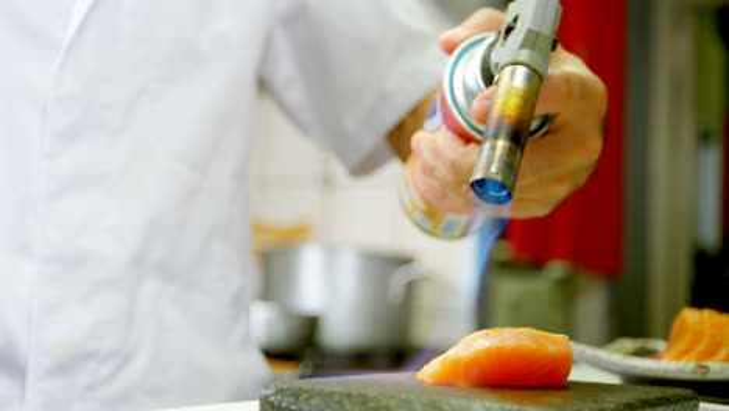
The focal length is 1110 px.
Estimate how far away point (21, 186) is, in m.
0.750
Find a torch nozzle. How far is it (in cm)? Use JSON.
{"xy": [505, 134], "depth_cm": 55.6}
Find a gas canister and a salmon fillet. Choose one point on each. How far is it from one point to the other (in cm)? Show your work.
Gas canister: at (463, 125), depth ≈ 67.7 cm
Salmon fillet: at (503, 360), depth ≈ 59.7 cm
Offset in the image plane ≈ 13.3 cm
Depth offset = 67.7 - 59.7 = 8.0 cm
Distance = √(offset in the image plane² + depth offset²) = √(13.3² + 8.0²) = 15.5 cm
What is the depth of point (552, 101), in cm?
67.4
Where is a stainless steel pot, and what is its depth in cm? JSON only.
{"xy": [345, 293], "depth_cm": 189.2}
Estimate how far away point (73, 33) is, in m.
0.757
